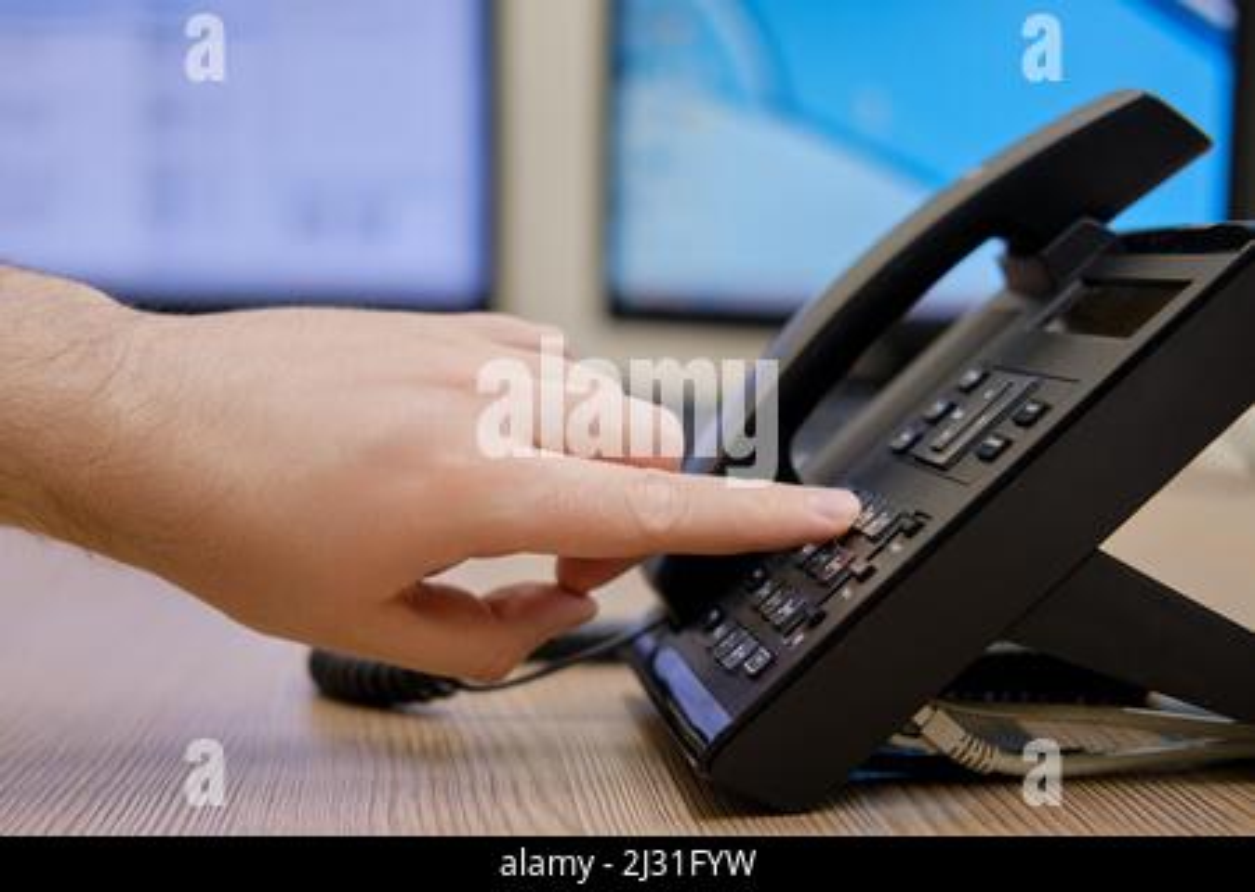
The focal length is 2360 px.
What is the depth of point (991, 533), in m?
0.533
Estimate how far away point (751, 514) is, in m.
0.562
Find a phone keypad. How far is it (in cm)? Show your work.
Position in the image: (807, 589)
Edges: (715, 659), (913, 511)
Apparent size = √((913 − 715)² + (659 − 511)²) = 247 px
Actual size ≈ 5.9 cm
Depth = focal length × actual size ÷ apparent size = 2360 × 5.9 ÷ 247 = 56.4 cm
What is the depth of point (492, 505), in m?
0.554
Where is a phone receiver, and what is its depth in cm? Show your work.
Position in the image: (935, 243)
Edges: (651, 567), (1158, 98)
Apparent size = √((1158 − 651)² + (567 − 98)²) = 691 px
Actual size ≈ 19.5 cm
Depth = focal length × actual size ÷ apparent size = 2360 × 19.5 ÷ 691 = 66.6 cm
